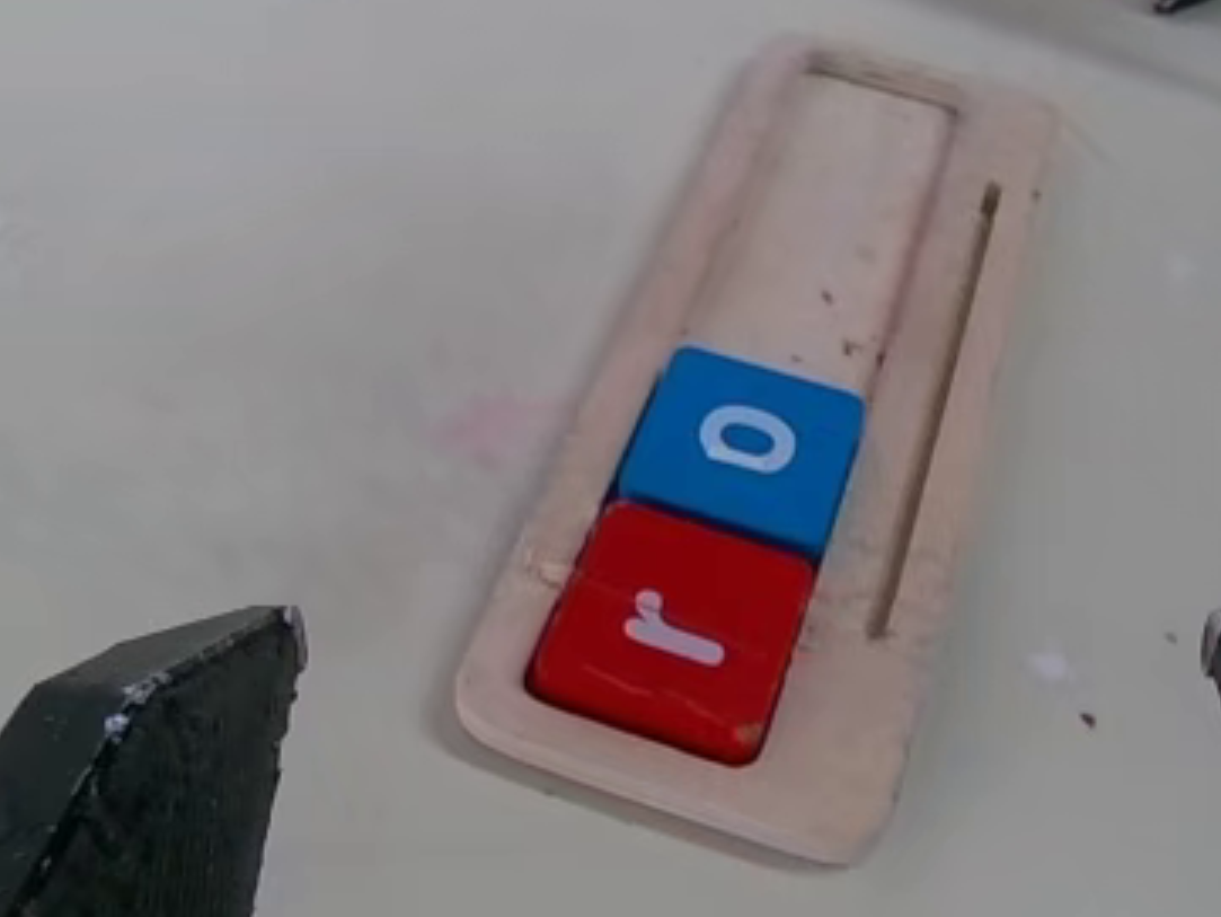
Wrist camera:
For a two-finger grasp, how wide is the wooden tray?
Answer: 6.0 centimeters.
